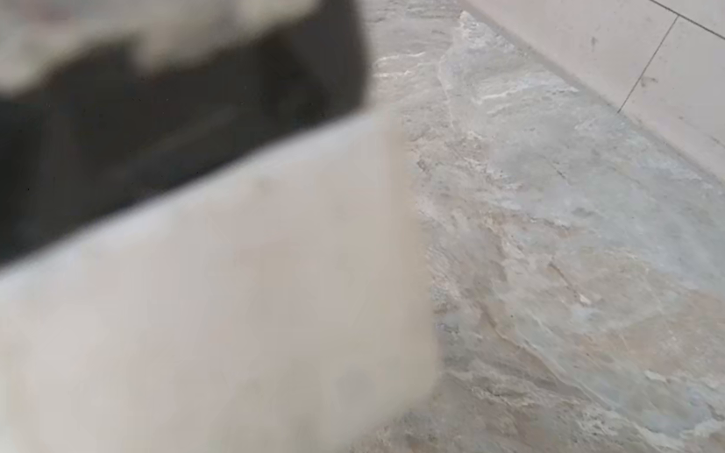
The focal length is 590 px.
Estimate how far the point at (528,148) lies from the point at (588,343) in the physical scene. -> 0.175 m or so.
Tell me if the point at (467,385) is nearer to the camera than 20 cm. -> Nope.
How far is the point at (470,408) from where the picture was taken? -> Looks like 0.364 m.
